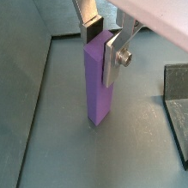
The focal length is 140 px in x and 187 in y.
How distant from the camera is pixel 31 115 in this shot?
206 mm

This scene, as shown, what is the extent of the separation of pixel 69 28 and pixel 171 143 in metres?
0.260

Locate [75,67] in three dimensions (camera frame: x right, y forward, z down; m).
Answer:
(-0.037, 0.266, -0.039)

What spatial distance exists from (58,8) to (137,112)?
239 mm

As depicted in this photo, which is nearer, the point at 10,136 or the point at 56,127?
the point at 10,136

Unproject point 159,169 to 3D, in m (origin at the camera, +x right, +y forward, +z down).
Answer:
(0.082, 0.169, 0.072)

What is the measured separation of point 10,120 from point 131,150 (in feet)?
0.547

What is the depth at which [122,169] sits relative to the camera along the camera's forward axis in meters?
0.171

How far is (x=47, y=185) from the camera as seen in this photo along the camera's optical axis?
0.545 feet

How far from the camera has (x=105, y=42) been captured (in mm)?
116

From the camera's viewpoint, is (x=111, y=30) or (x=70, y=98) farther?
(x=111, y=30)

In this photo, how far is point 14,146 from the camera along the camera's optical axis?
17.3 cm

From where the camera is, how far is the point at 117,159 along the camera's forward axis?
17.8 cm

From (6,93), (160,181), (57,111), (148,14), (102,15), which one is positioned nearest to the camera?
(148,14)

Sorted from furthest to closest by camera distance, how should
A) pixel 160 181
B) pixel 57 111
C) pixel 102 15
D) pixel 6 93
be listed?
pixel 102 15 > pixel 57 111 > pixel 6 93 > pixel 160 181

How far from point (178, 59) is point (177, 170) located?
0.164 metres

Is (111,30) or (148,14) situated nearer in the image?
(148,14)

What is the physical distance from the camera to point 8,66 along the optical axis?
0.664ft

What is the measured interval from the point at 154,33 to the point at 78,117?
228mm

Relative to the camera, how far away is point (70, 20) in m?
0.303

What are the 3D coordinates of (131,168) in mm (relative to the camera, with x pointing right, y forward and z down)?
(48, 171, 72)

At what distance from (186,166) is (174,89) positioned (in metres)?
0.084

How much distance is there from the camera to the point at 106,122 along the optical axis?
0.671ft
